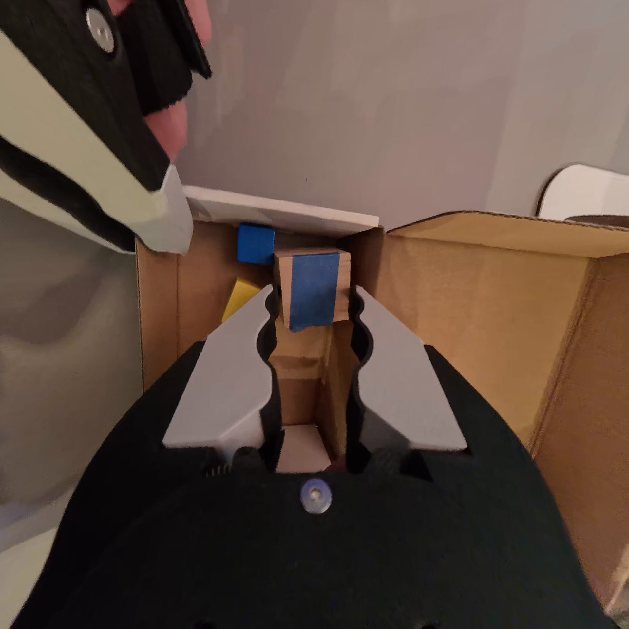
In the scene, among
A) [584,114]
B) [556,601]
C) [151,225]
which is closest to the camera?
[556,601]

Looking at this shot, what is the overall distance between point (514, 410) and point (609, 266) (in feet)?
0.33

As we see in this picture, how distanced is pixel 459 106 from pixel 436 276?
0.431ft

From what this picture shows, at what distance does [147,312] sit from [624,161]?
0.38m

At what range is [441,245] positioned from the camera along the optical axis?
13.9cm

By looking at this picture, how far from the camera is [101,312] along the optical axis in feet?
0.51

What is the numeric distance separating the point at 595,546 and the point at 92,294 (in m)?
0.34

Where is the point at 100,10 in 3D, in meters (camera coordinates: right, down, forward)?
(-0.041, -0.058, 0.051)

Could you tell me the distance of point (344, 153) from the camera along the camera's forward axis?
170mm

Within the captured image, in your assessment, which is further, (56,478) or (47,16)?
(56,478)

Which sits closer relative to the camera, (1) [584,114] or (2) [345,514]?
(2) [345,514]

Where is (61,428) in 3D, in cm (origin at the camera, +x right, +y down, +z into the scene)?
(-16.0, 7.2, 16.6)

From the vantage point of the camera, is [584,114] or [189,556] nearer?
[189,556]

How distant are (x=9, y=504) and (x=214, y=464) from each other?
8.66 inches

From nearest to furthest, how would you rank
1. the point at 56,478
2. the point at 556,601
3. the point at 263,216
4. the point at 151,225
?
1. the point at 556,601
2. the point at 151,225
3. the point at 263,216
4. the point at 56,478

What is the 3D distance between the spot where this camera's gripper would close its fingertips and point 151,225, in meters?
0.08

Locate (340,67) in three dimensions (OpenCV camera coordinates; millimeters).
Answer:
(15, -147, 157)

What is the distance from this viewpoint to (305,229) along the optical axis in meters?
0.15

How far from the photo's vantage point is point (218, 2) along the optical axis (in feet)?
0.45

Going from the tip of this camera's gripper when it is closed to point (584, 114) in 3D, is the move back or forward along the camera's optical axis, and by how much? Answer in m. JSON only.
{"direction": "forward", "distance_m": 0.055}

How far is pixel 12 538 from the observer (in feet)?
0.57

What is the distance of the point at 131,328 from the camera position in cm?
16.3

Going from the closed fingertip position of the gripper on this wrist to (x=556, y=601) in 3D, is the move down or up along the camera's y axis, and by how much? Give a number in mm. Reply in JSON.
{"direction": "down", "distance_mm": 57}

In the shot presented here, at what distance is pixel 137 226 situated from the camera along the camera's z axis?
98 millimetres

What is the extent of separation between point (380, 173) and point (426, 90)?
0.194 ft

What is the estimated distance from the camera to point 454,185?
0.20 meters

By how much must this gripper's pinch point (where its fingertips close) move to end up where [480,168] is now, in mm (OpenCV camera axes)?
(123, -94, 44)
